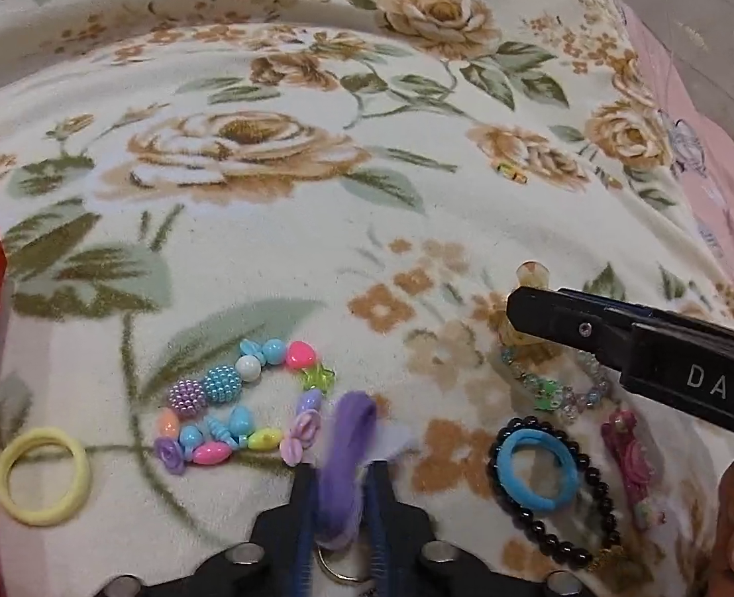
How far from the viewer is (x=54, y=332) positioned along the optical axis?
0.136 m

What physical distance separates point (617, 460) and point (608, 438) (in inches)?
0.47

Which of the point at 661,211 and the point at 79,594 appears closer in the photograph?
the point at 79,594

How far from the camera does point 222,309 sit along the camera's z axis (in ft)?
0.528

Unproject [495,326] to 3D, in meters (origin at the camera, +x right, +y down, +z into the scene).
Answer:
(0.063, 0.012, 0.194)

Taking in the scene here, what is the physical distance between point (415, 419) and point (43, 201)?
0.763 feet

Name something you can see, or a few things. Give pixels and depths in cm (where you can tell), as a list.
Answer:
- yellow hair tie (43,476)
- purple hair tie (348,447)
- small metal ring (339,569)
- colourful chunky bead bracelet (240,411)
- cream floral blanket (267,181): 21.8 cm

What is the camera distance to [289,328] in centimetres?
16.2

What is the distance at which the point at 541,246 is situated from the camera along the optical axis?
9.83 inches

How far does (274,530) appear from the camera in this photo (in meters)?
0.080

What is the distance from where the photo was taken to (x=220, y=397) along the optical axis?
13.3 centimetres

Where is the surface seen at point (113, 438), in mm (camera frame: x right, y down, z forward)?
(-87, 45, 115)

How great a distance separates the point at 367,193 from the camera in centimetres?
23.1

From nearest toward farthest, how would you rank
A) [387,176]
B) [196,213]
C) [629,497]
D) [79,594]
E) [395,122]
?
1. [79,594]
2. [629,497]
3. [196,213]
4. [387,176]
5. [395,122]

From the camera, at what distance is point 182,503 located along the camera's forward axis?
0.350 feet

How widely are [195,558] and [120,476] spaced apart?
0.038 metres

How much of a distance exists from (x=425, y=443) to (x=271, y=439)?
57 millimetres

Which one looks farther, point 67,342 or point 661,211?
point 661,211
